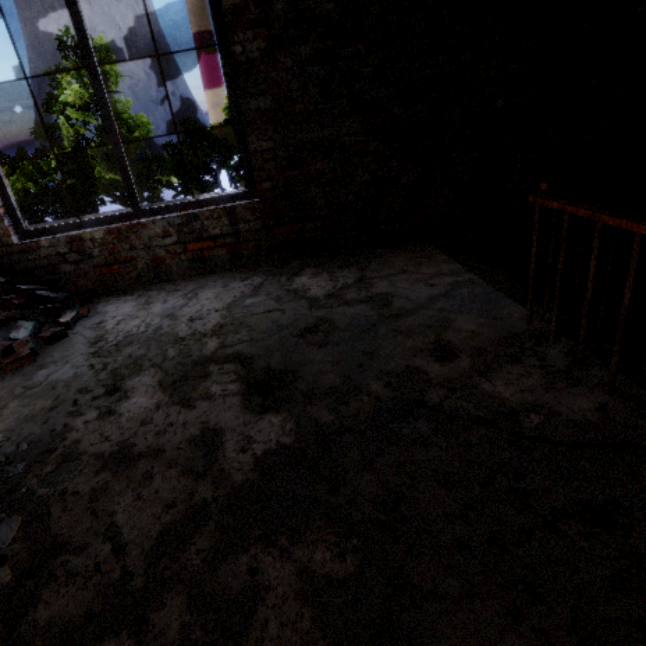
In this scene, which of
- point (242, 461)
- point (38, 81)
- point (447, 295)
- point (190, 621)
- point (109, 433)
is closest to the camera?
point (190, 621)

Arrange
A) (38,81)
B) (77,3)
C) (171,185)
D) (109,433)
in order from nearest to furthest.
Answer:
1. (109,433)
2. (77,3)
3. (171,185)
4. (38,81)

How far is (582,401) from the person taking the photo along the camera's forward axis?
7.34ft

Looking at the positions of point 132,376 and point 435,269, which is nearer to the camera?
point 132,376

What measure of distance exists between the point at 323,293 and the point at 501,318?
59.3 inches

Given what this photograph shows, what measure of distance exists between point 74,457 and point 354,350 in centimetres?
178

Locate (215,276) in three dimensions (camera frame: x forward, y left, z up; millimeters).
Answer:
(4883, 1198, 507)

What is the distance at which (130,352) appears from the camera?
11.1 feet

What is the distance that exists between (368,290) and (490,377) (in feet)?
5.28

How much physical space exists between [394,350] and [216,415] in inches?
47.3

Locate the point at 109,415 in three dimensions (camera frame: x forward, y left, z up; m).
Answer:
(2.63, 1.31, -0.57)

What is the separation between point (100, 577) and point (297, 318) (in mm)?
2291

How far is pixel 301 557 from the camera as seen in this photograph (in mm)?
1613

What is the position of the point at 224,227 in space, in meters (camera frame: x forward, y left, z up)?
(4.79, 1.06, 1.02)

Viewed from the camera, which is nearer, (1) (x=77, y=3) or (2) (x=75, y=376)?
(2) (x=75, y=376)

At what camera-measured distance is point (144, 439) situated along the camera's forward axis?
2371 millimetres

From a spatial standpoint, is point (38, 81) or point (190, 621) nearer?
point (190, 621)

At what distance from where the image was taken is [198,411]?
2552 mm

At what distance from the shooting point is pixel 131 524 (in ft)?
6.03

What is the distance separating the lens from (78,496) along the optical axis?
2026mm

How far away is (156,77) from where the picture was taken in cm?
7461

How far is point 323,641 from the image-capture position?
134 centimetres

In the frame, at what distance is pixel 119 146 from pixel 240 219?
1.38 m
